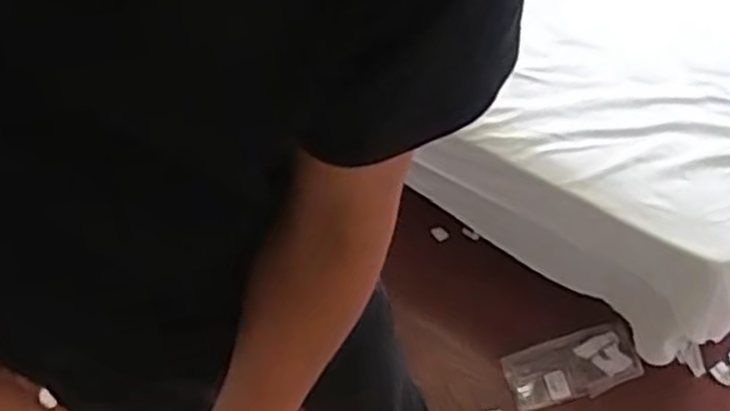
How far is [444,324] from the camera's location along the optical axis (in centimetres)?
161.2

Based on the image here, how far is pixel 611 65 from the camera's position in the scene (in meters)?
1.46

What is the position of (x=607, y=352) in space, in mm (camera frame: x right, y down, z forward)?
(514, 310, 1531)

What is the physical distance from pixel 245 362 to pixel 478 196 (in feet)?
3.33

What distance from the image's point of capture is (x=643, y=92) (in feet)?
4.43

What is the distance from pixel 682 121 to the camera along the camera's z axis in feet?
4.13

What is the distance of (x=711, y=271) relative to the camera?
121.3 cm

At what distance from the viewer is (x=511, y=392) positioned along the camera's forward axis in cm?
152.8

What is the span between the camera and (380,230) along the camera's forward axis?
1.621 feet

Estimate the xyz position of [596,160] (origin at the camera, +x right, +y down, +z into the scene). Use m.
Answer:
(0.402, -0.078, 1.274)

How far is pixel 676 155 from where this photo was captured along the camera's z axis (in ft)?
4.11

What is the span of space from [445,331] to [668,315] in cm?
48.7

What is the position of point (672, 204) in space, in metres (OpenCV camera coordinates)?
(0.518, -0.002, 1.220)

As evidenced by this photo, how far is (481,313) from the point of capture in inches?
63.84
